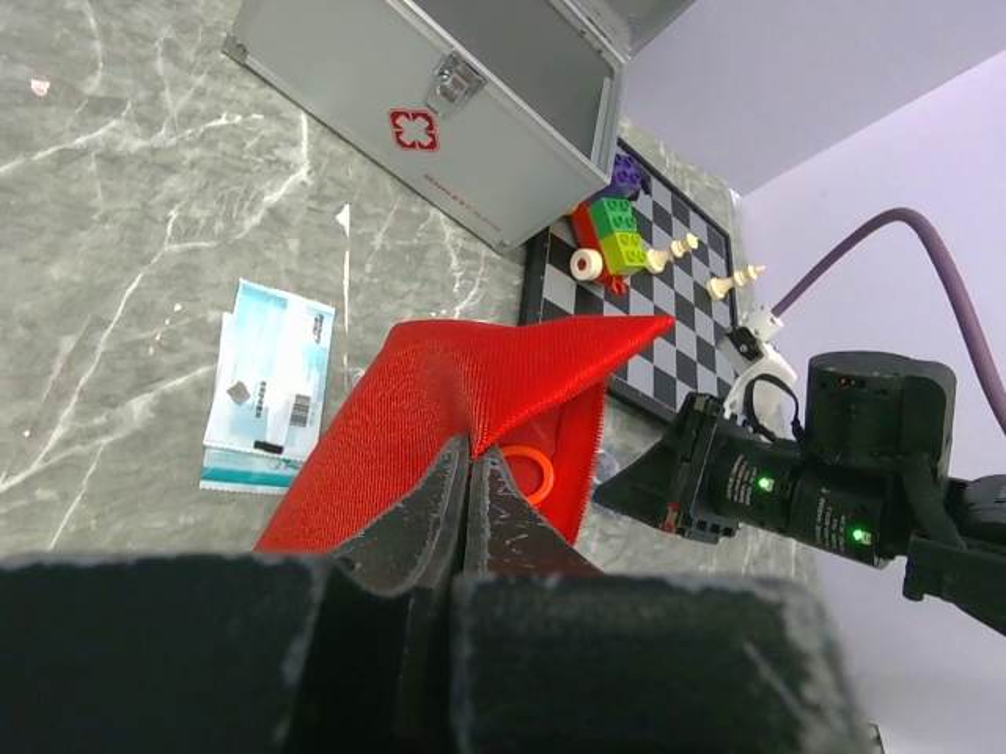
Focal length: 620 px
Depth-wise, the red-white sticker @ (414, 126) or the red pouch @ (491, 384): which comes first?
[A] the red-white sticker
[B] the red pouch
B
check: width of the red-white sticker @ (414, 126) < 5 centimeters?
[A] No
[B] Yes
B
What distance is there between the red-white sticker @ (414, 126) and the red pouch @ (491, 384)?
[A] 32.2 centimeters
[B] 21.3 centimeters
A
